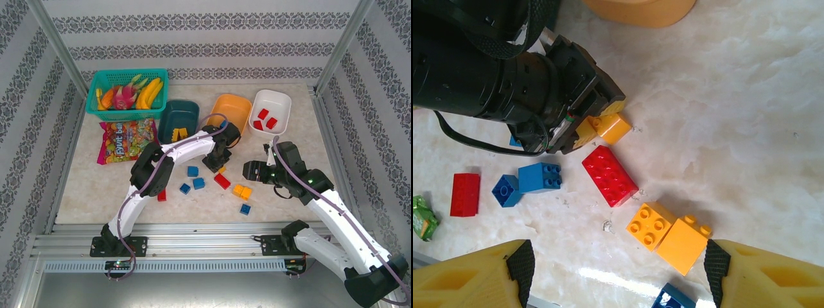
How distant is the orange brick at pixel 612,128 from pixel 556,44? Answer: about 10.4 centimeters
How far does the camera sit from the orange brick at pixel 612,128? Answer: about 27.7 centimeters
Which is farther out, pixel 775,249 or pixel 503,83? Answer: pixel 775,249
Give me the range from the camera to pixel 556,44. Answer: about 20.7 centimeters
